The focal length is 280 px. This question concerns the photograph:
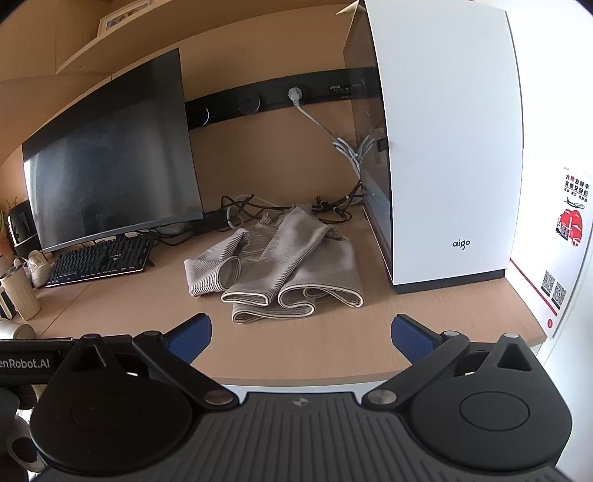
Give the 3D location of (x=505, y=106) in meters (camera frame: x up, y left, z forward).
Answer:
(0.186, -0.260, 0.245)

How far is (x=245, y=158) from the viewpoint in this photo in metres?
0.713

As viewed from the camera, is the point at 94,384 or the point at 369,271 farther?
the point at 369,271

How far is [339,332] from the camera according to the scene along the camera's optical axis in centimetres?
34.4

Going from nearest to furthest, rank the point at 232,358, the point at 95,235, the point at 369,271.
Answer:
the point at 232,358 < the point at 369,271 < the point at 95,235

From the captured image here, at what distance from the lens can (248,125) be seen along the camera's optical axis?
2.203ft

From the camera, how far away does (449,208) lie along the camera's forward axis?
0.321 metres

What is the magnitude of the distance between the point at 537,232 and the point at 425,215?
0.551ft

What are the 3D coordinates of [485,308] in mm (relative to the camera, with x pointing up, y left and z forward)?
(-81, -258, 321)

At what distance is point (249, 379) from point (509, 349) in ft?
0.954

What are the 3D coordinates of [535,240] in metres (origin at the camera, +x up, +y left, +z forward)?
(0.014, -0.313, 0.272)

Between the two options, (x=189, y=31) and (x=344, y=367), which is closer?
(x=344, y=367)

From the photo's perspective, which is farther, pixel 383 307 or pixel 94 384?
pixel 383 307

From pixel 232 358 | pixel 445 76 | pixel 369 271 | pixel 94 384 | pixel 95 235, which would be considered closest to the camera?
pixel 94 384

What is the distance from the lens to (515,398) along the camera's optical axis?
0.142ft

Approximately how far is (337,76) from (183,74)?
1.386ft

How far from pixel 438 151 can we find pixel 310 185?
480 millimetres

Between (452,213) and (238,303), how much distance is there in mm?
331

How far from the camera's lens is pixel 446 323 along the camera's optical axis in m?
0.318

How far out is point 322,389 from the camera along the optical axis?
0.274 meters

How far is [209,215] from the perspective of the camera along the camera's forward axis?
0.732 meters

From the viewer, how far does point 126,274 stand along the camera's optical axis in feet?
1.902

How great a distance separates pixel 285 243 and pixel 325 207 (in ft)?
0.777
